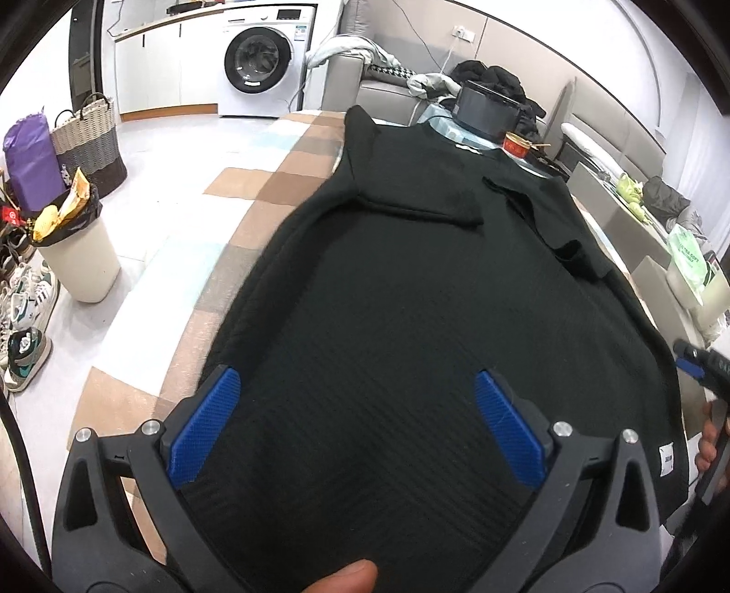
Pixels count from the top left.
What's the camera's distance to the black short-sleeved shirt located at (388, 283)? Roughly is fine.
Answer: 20 centimeters
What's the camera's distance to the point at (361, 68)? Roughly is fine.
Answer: 116 centimeters
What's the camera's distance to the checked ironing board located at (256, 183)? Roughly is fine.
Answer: 28 centimeters
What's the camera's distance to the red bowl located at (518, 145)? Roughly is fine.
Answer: 92 centimeters
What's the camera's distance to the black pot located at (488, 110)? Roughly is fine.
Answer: 89 centimeters
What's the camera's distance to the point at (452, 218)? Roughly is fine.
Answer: 26 centimeters
